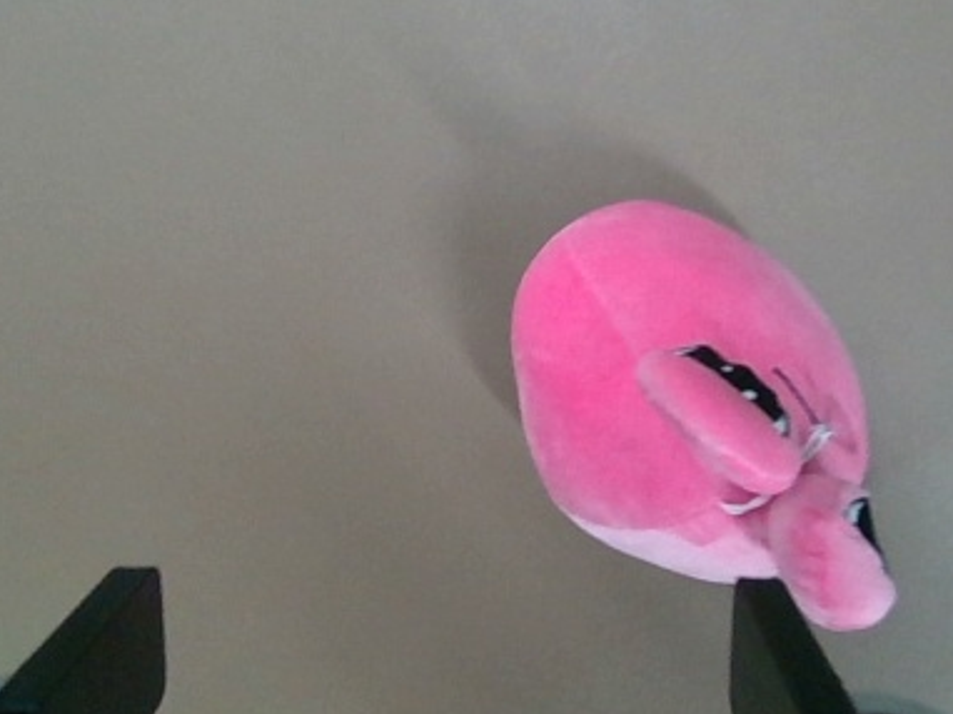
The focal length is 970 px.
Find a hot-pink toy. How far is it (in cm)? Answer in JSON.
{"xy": [692, 408], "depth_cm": 32.6}
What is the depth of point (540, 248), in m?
0.489
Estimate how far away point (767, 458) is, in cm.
31.9
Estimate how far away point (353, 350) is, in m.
0.512
